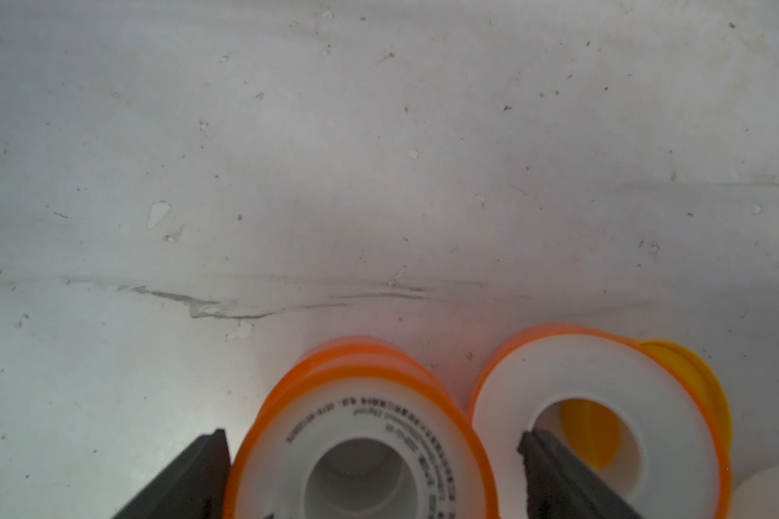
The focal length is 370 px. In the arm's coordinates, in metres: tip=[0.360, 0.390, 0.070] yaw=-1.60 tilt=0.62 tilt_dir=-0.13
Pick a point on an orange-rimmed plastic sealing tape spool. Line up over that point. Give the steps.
Orange-rimmed plastic sealing tape spool: pixel (364, 410)
Spot straight below the gripper: (372, 448)
Gap right in the picture ≈ -0.002 m
Gap up in the picture ≈ 0.009 m
Picture right, in the arm's axes = (cos(yaw), sin(yaw)) = (cos(-1.60), sin(-1.60)) = (-0.029, -1.000)
Picture up, in the arm's axes = (-sin(yaw), cos(yaw)) = (1.000, -0.029)
Move = gap right * picture right + gap up * picture up = -0.002 * (-0.029, -1.000) + 0.009 * (1.000, -0.029) = (0.009, 0.002) m
New position = tip + move = (0.360, 0.390) + (0.009, 0.002) = (0.369, 0.392) m
Length of the move = sqrt(0.009^2 + 0.002^2) = 0.009 m
Lined up before the move (within 0.02 m)? 0.009 < 0.02, so yes
